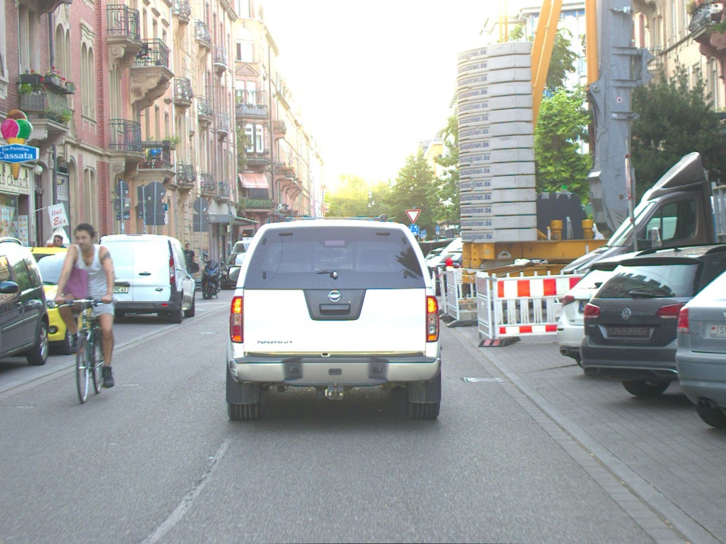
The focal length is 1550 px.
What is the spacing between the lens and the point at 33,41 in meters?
36.9

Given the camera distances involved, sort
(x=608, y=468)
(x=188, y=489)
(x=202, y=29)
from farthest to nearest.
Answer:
(x=202, y=29), (x=608, y=468), (x=188, y=489)

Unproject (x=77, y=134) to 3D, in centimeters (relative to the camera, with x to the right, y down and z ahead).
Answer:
(-706, -338, 3853)

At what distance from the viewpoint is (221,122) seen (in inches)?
2978

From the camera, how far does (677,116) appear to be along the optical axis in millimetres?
47145

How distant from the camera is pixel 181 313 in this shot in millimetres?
31882

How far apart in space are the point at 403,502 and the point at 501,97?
2355 cm

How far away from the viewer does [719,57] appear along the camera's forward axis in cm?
5391

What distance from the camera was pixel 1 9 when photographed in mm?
33518

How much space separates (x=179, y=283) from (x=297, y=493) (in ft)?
72.3

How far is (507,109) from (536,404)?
57.7ft

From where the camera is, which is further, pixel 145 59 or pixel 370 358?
pixel 145 59

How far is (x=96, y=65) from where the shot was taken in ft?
145

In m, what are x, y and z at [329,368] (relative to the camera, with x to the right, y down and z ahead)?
(-0.27, 0.77, 12.50)

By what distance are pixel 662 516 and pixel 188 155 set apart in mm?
57391

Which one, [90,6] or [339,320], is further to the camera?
[90,6]

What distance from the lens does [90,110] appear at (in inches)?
1704

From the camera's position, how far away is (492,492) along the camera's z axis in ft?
31.3

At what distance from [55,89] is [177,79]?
54.6 ft

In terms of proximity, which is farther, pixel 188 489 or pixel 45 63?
pixel 45 63

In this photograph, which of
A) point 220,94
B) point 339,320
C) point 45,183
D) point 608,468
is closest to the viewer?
point 608,468

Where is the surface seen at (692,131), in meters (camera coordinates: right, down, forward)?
(9.97, -4.23, 46.96)

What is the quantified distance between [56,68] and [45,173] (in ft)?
10.6
